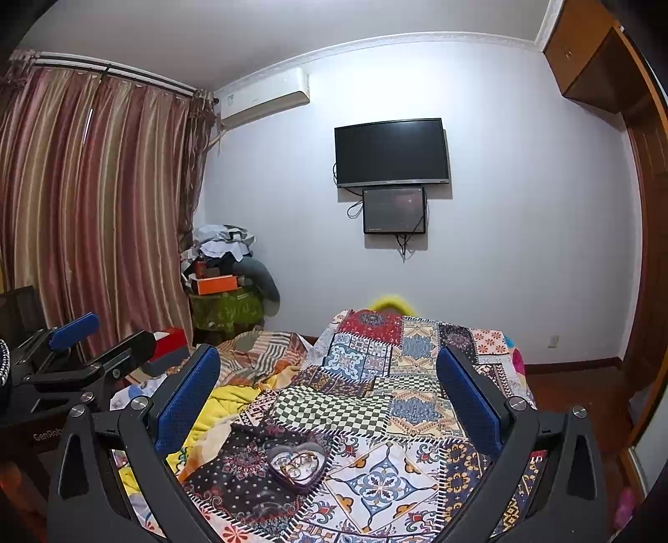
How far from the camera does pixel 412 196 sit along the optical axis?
1.45 m

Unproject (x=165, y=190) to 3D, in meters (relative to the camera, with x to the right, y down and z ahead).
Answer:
(-1.287, -0.691, 1.705)

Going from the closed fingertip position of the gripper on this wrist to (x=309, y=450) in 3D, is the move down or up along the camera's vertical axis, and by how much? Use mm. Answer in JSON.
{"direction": "down", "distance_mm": 272}

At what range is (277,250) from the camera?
76.90 inches

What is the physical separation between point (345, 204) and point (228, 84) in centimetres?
175.8

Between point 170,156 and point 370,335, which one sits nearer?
point 370,335

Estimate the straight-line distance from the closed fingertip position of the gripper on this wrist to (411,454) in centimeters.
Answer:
38.4

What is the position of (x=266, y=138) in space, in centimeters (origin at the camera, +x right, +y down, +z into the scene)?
(-47.5, -111.8, 185.6)

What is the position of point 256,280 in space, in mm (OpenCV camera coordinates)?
(-501, 33, 1853)

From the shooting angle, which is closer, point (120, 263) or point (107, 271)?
point (107, 271)

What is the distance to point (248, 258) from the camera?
5.974 ft

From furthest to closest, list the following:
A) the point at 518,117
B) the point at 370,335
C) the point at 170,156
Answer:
the point at 170,156 > the point at 518,117 > the point at 370,335

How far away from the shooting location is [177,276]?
177.6 cm

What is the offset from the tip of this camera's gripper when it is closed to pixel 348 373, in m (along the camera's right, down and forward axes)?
(0.070, 0.265, 0.631)

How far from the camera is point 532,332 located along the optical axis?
4.316ft

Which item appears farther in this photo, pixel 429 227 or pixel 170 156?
pixel 170 156

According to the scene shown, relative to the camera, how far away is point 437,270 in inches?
60.42

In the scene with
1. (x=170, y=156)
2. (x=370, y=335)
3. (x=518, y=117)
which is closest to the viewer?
(x=370, y=335)

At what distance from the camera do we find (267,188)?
6.260 ft

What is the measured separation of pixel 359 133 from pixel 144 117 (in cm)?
173.2

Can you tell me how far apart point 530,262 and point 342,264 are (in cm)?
129.8

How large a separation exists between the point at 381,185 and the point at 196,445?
5.247ft

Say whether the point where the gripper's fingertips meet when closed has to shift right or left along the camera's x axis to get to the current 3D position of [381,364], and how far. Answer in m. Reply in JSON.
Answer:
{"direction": "right", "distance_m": 0.184}

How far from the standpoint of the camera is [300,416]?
49.7 centimetres

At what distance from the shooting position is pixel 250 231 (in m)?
2.02

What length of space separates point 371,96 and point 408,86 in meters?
0.28

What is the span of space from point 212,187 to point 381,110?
160.5 cm
